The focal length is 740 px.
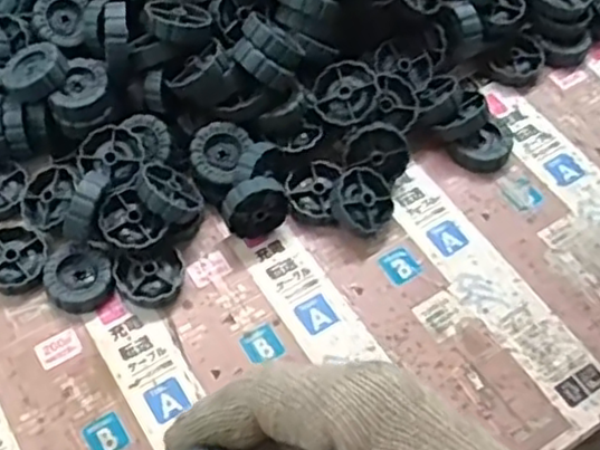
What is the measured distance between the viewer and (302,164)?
466mm

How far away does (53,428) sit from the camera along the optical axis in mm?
371

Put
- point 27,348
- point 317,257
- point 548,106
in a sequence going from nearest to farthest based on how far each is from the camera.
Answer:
point 27,348, point 317,257, point 548,106

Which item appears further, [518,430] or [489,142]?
[489,142]

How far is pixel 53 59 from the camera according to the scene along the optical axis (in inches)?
16.46

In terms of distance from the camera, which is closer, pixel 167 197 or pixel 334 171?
pixel 167 197

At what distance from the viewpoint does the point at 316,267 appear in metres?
0.44

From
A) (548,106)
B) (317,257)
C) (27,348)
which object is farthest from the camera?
(548,106)

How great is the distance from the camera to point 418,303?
1.415 ft

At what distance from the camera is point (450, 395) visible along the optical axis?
40.6 centimetres

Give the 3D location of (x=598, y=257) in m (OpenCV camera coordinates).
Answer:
(0.173, 0.019, 0.457)

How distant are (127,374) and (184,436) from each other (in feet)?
0.34

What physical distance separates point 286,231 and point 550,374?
164 mm

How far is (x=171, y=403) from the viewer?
38.4cm

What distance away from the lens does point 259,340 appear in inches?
16.11

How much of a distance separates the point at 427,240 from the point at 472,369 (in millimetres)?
80

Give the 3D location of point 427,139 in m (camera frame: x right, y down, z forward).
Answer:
(0.080, -0.055, 0.481)

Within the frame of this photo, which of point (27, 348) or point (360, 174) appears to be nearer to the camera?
point (27, 348)

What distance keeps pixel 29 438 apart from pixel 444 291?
241mm

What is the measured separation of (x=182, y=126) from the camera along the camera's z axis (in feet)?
1.48

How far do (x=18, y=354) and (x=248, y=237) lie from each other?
5.73 inches

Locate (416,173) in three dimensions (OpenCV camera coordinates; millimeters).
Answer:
(72, -32, 473)
